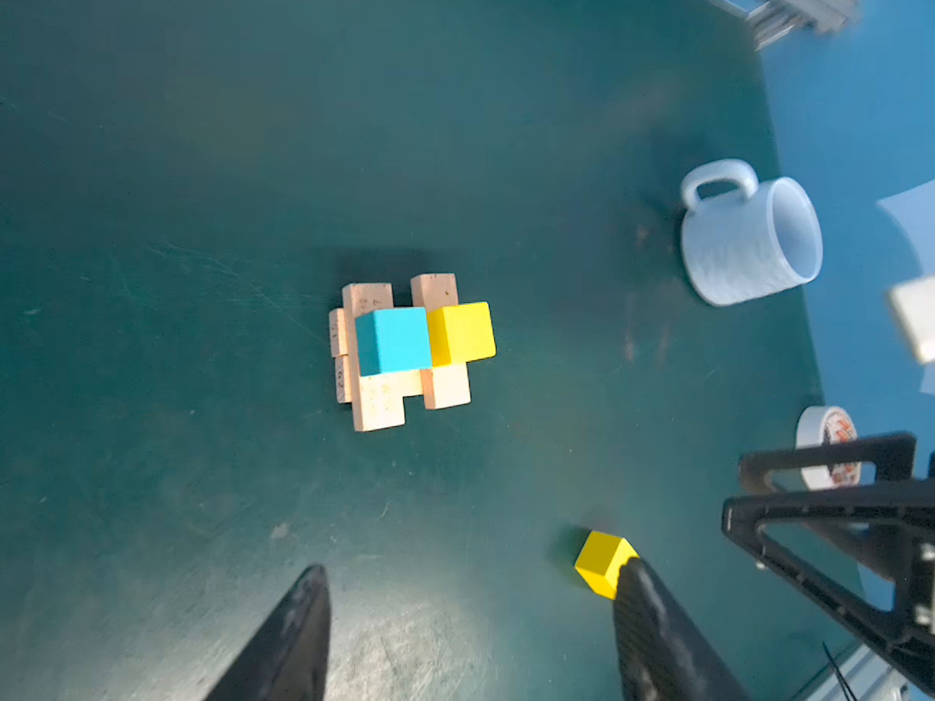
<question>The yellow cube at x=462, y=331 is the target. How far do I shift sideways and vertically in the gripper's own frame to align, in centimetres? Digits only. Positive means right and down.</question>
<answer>-0.3, 5.5</answer>
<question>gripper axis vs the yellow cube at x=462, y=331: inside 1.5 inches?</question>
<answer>No</answer>
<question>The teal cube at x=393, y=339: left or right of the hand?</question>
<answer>left</answer>
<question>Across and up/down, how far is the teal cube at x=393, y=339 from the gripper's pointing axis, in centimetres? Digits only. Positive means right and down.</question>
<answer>-3.7, 4.8</answer>
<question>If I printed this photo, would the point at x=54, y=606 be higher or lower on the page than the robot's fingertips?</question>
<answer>Lower</answer>
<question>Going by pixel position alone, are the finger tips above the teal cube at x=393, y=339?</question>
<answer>No</answer>
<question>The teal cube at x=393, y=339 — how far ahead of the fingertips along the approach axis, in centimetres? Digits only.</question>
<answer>15.6</answer>
